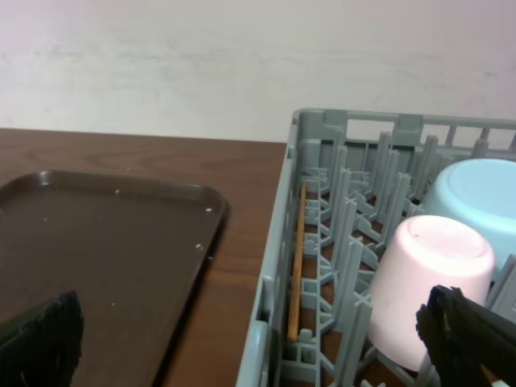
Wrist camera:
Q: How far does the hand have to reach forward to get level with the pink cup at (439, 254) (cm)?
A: 10.0 cm
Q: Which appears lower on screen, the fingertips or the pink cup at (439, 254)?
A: The fingertips
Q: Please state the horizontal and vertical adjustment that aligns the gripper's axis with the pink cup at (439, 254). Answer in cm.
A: Right by 11.3 cm and down by 4.7 cm
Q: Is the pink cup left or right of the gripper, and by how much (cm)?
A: Right by 11.3 cm
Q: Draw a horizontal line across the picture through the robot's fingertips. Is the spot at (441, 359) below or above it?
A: Below
